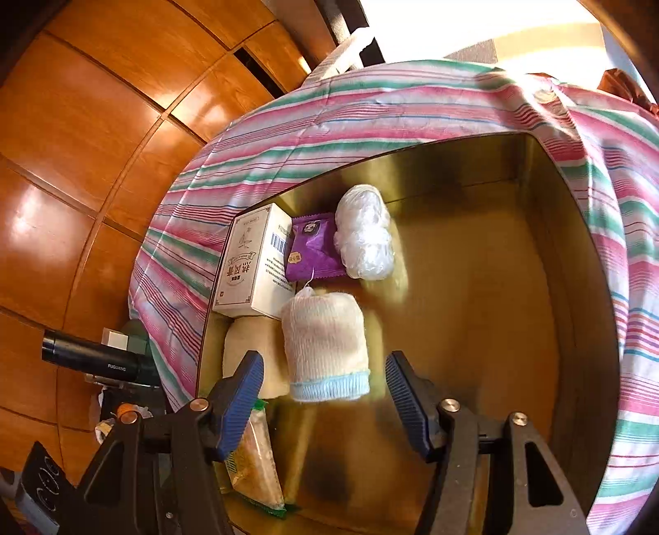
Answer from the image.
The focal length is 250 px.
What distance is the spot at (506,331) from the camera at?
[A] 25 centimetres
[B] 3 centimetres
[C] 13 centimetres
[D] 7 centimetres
[C]
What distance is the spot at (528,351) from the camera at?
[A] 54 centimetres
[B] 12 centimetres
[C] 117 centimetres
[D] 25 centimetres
[B]
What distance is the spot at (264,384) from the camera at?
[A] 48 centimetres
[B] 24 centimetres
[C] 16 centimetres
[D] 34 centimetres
[C]
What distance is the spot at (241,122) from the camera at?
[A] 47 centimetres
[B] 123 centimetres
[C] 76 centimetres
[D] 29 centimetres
[A]
